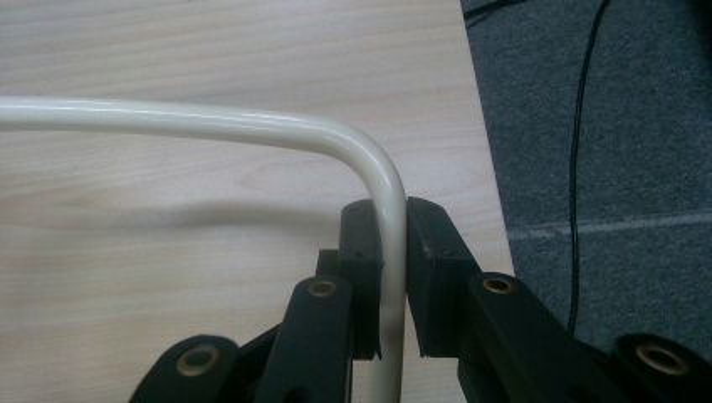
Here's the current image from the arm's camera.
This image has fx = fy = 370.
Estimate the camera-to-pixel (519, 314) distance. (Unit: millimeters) That's 61 mm.
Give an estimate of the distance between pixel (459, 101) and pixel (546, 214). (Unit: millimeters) Roughly 712 mm in a straight line.
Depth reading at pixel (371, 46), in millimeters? About 203 mm from the camera.
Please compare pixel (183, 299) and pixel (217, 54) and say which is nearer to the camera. Pixel (183, 299) is closer to the camera.
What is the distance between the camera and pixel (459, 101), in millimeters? Somewhere near 192 mm.
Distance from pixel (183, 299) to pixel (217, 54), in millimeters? About 136 mm, straight-line.
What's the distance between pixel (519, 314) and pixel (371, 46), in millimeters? About 177 mm.
